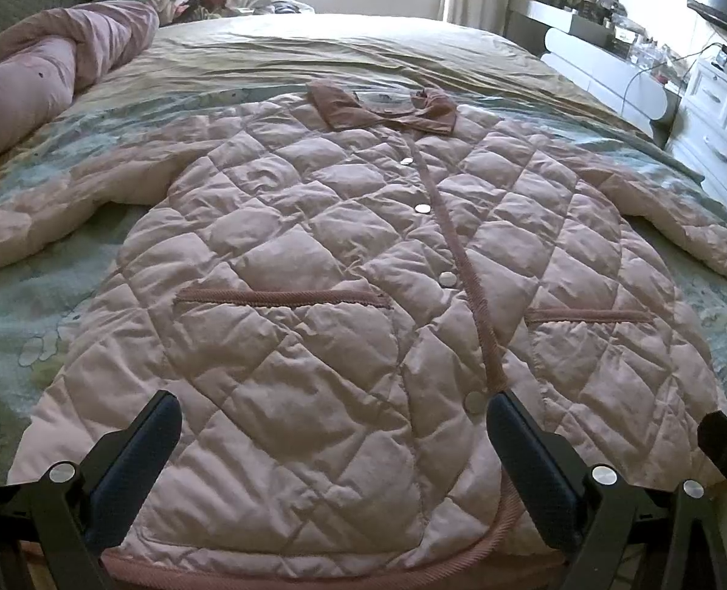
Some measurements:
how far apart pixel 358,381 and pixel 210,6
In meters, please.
2.439
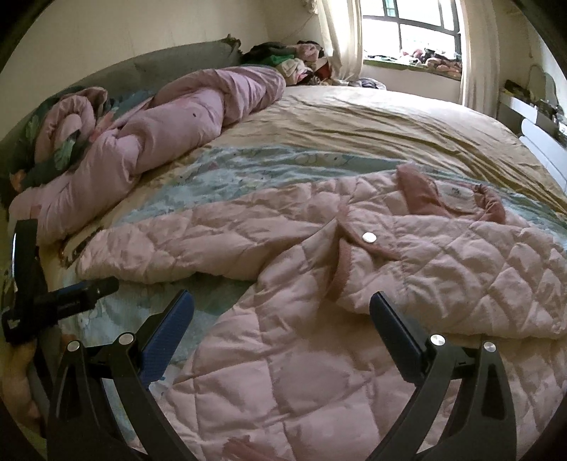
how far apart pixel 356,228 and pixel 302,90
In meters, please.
1.410
